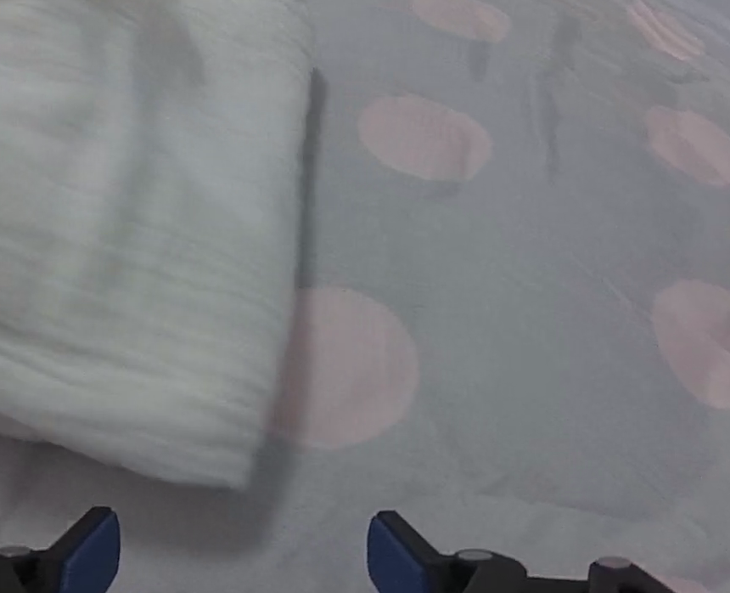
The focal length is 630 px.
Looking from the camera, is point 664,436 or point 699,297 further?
point 699,297

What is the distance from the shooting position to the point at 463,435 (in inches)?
9.35

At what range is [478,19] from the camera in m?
0.42

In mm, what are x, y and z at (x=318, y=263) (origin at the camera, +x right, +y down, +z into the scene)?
(-20, -14, 280)

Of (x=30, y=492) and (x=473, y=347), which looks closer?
(x=30, y=492)

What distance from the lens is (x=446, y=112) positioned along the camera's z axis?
0.35m

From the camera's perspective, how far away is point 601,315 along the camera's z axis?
27.6cm

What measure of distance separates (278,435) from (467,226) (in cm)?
13.6

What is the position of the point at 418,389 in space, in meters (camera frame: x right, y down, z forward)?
(0.021, 0.036, 0.248)

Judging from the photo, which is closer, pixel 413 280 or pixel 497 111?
pixel 413 280

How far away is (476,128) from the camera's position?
34.5 cm

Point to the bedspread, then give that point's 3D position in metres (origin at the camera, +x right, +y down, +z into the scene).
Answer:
[513, 310], at (0.065, 0.005, 0.274)

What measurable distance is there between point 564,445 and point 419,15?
0.31 metres

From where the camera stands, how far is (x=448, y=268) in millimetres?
284

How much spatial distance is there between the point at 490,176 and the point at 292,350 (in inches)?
5.67

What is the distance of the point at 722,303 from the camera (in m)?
0.29

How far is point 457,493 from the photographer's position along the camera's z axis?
0.736 feet

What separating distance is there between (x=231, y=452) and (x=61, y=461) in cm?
7.5
